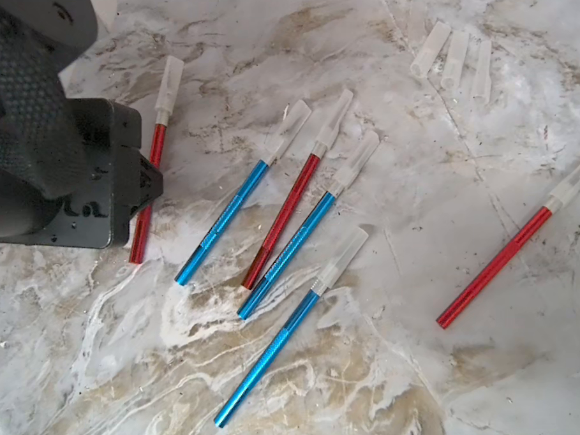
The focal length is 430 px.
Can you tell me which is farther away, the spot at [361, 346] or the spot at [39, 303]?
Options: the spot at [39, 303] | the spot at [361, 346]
the spot at [39, 303]
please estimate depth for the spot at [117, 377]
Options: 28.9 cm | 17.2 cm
28.9 cm
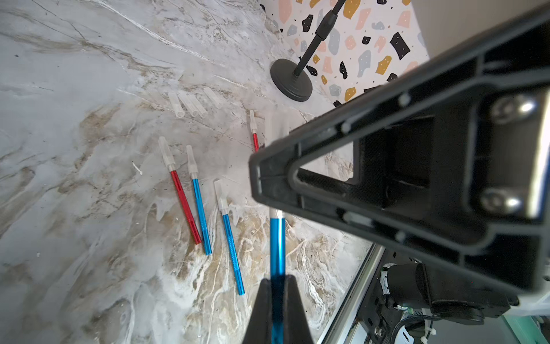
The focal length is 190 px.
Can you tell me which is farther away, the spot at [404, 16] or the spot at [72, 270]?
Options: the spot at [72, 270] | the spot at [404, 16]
the spot at [404, 16]
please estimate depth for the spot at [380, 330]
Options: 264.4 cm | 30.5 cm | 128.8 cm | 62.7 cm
30.5 cm
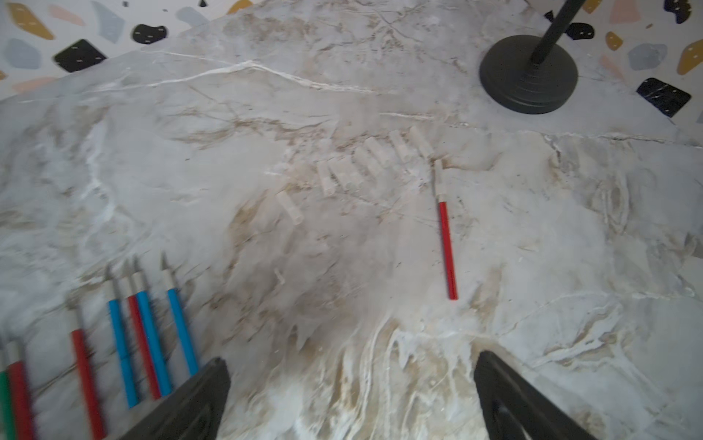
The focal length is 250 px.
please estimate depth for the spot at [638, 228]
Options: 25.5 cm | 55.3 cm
25.5 cm
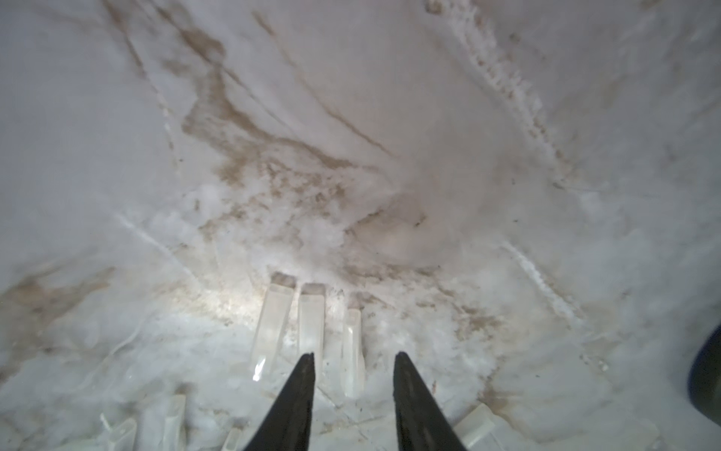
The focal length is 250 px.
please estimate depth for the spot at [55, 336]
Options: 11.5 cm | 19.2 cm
11.5 cm
